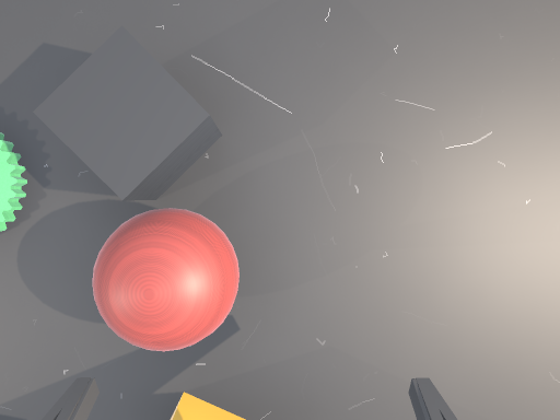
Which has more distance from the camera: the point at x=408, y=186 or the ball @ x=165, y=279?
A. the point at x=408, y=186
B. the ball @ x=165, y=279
A.
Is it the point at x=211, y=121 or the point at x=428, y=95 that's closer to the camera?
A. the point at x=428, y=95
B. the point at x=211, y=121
B.
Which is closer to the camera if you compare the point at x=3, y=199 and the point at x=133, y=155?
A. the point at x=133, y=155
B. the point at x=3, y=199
A.
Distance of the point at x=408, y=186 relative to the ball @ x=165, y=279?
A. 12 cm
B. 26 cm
A.
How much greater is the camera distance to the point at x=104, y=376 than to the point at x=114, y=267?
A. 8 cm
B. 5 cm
B.
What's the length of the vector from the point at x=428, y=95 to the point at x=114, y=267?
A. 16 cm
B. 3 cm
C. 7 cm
A.
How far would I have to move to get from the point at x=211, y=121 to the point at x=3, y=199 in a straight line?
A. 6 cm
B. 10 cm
B.
